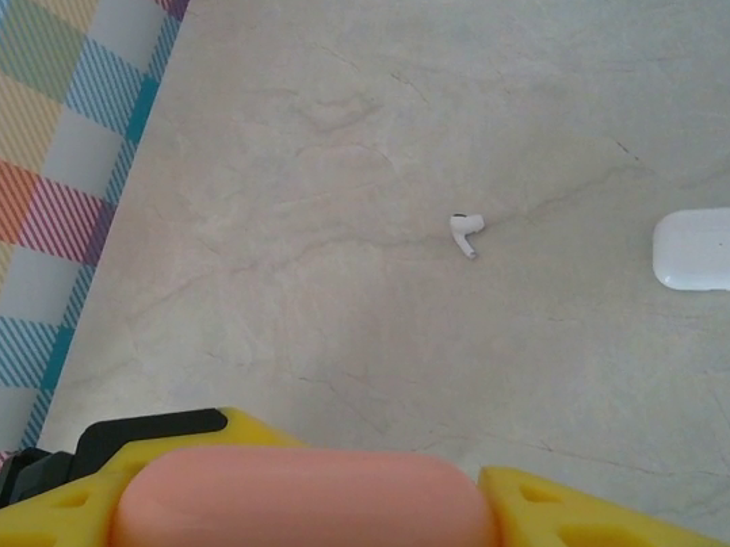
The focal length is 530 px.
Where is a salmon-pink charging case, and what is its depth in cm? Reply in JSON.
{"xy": [302, 517], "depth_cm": 7.2}
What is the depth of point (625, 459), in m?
0.299
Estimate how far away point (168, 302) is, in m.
0.557
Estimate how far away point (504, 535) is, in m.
0.079
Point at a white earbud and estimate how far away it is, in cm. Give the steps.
Location: (465, 230)
Edge pixels: (466, 215), (466, 256)
Size in pixels = 256 - 215 = 41 px
True size ≈ 2.8 cm
Distance = focal length · true size / size in pixels = 530 · 2.8 / 41 = 36.2 cm
